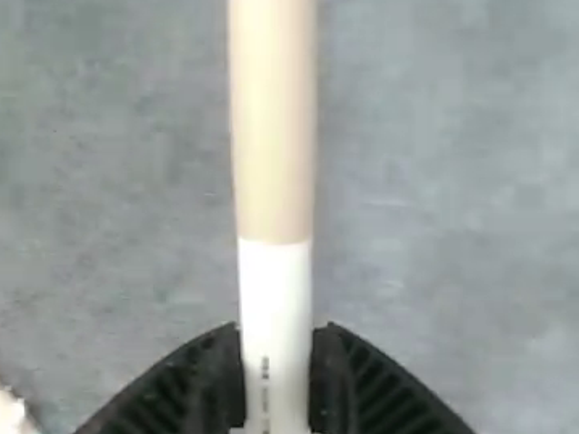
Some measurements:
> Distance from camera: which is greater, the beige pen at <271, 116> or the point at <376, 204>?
point at <376, 204>
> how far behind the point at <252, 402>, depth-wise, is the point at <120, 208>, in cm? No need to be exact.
4
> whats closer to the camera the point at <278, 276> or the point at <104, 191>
point at <278, 276>
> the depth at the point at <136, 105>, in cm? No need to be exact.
16
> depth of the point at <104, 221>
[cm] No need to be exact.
17
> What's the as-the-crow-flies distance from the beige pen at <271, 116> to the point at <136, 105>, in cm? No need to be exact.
6
